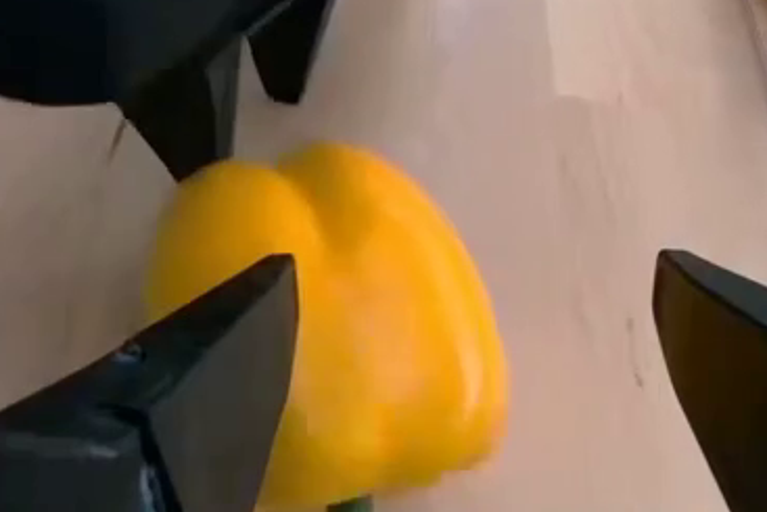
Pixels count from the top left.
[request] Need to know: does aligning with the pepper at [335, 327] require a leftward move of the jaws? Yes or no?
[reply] yes
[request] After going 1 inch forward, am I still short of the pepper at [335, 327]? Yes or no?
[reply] no
